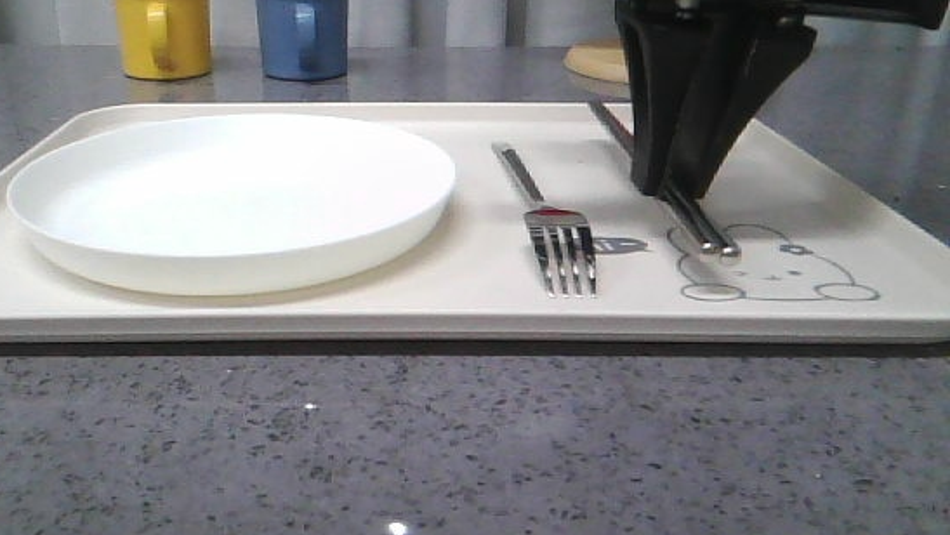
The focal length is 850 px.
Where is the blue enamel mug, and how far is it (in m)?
(304, 21), 0.600 m
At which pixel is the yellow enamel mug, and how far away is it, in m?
(164, 21), 0.606 m
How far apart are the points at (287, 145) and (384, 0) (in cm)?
35.8
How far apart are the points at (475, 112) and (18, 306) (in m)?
0.29
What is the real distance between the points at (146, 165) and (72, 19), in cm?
42.0
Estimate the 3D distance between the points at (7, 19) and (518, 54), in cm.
49.6
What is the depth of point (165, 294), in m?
0.29
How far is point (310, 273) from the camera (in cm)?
29.4
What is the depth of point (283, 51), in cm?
62.7
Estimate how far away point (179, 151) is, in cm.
43.3
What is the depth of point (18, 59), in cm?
84.6
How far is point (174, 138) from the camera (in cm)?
43.2
